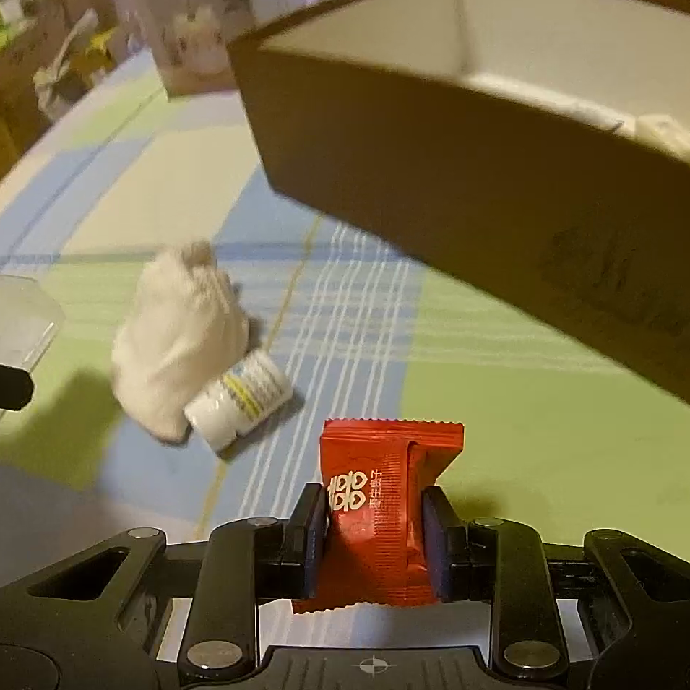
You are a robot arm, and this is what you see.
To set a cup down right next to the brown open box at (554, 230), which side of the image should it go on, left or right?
right
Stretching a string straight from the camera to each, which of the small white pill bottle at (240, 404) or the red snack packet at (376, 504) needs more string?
the small white pill bottle
